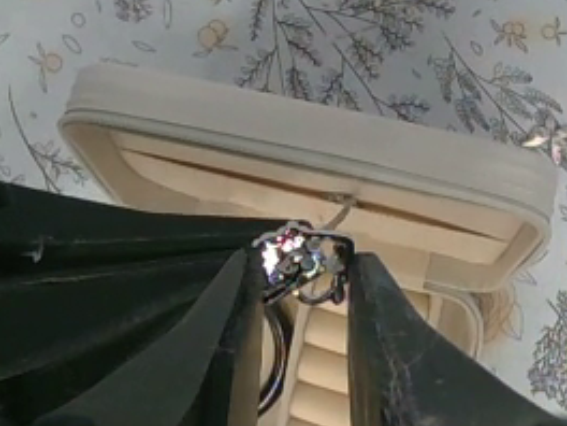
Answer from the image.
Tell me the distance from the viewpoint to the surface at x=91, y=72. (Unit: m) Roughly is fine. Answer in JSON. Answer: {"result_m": 0.26}
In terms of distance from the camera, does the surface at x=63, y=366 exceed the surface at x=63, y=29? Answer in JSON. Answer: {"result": false}
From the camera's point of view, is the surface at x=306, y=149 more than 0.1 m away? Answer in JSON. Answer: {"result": true}
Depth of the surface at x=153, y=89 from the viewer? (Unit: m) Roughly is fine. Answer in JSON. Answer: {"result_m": 0.25}
